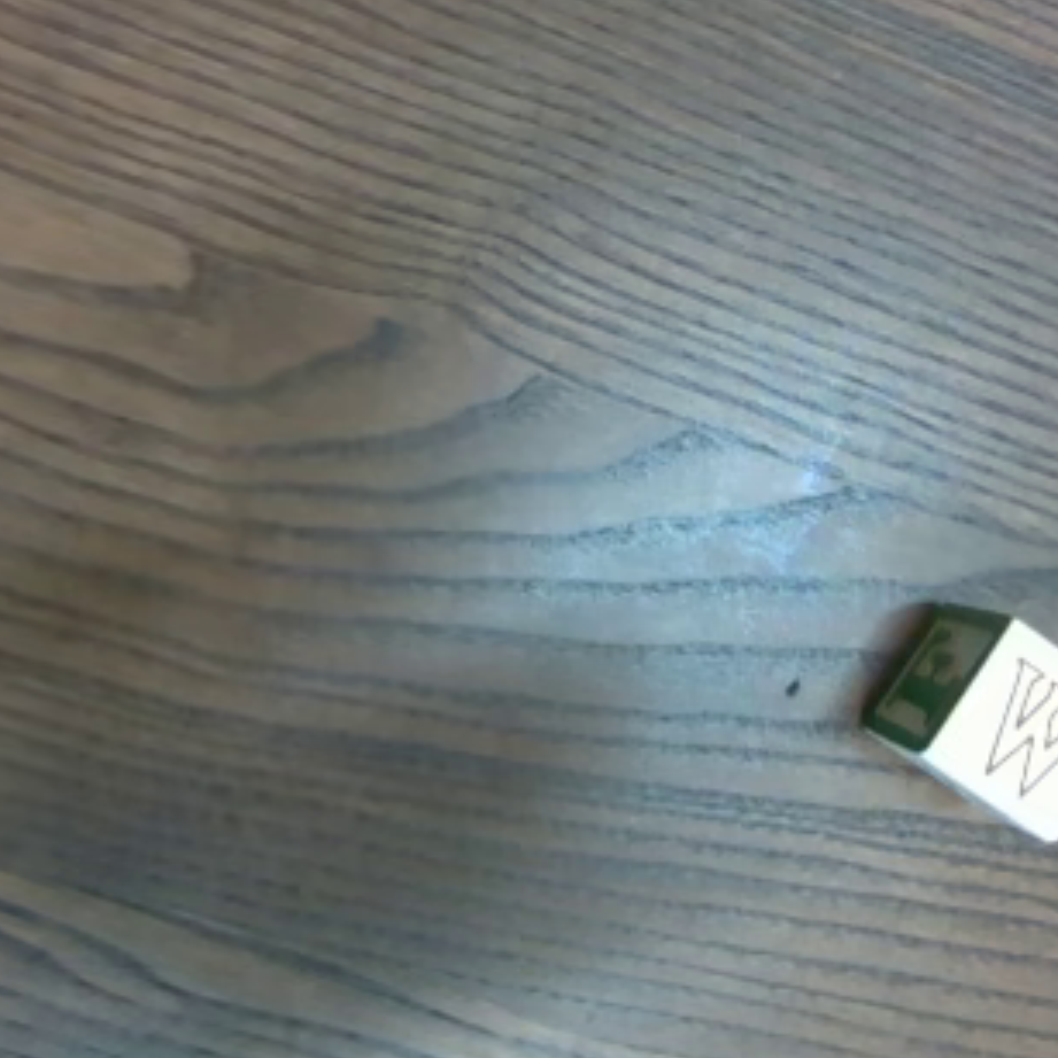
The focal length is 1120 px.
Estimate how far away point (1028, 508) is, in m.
0.225
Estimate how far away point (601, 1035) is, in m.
0.224
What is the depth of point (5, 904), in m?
0.210
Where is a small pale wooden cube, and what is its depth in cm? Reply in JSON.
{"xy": [1008, 718], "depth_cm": 19.5}
